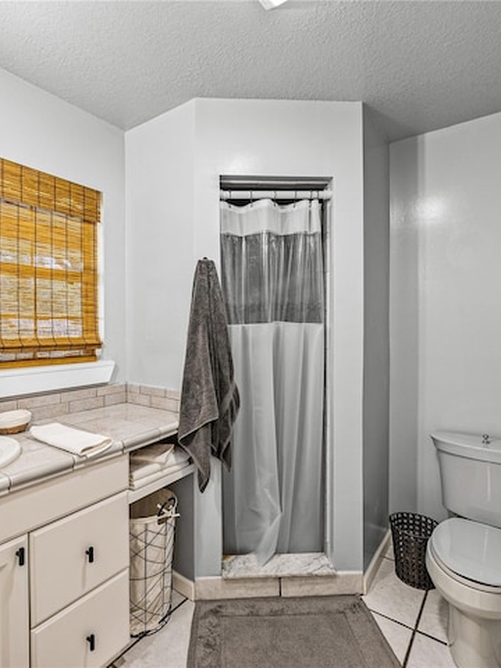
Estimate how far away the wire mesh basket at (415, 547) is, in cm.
203.9
